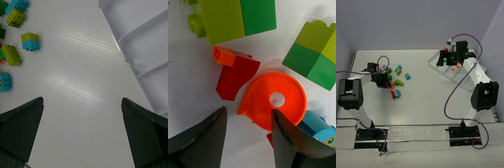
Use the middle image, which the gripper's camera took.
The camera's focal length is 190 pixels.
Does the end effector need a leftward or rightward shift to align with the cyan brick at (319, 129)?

right

